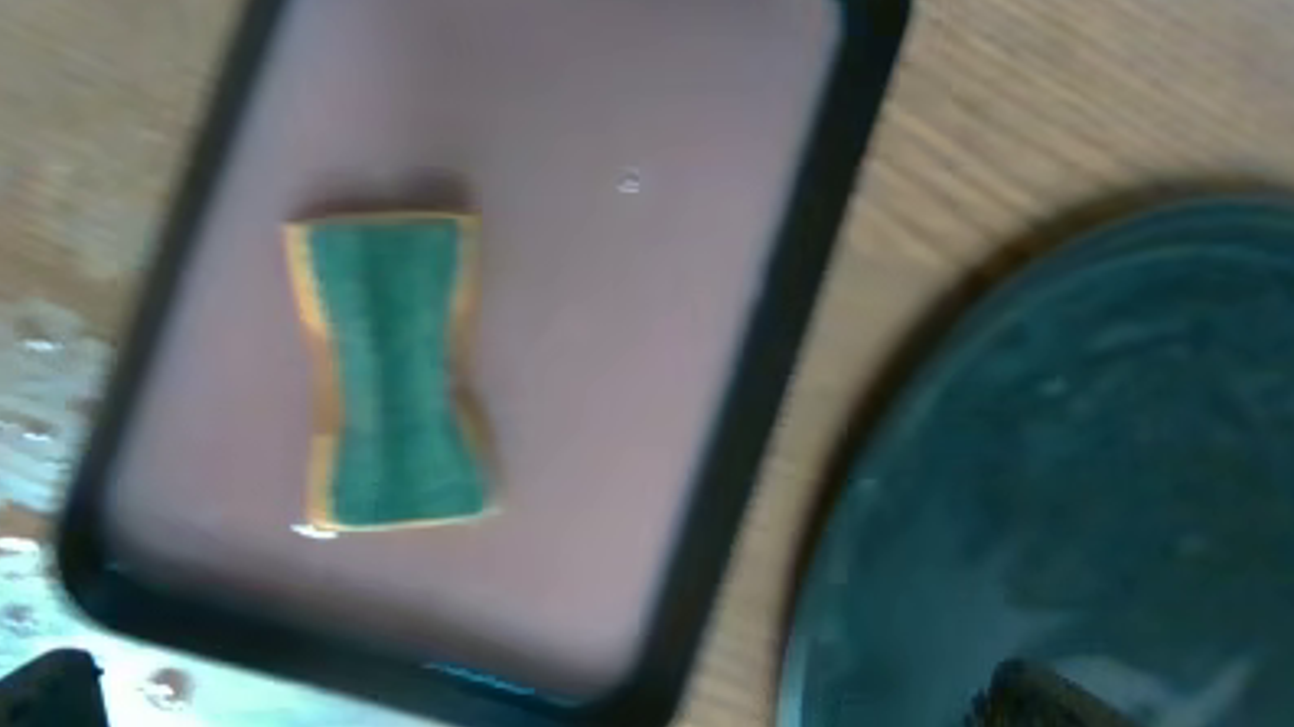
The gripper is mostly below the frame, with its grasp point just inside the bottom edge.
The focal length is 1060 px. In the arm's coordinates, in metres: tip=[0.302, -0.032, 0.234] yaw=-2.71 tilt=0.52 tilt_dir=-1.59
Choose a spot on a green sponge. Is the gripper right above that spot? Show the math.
Green sponge: at (379, 265)
Going straight down, the gripper lands at: (356, 456)
Gap right in the picture ≈ 0.005 m
Gap up in the picture ≈ 0.055 m
Picture right, in the arm's axes = (cos(yaw), sin(yaw)) = (cos(-2.71), sin(-2.71)) = (-0.908, -0.418)
Picture up, in the arm's axes = (-sin(yaw), cos(yaw)) = (0.418, -0.908)
Move = gap right × picture right + gap up × picture up = 0.005 × (-0.908, -0.418) + 0.055 × (0.418, -0.908) = (0.018, -0.052) m
New position = tip + move = (0.302, -0.032) + (0.018, -0.052) = (0.320, -0.084) m
Distance to move = √(0.018² + (-0.052)²) = 0.055 m
Lined up (within 0.02 m)? 0.055 ≥ 0.02, so no
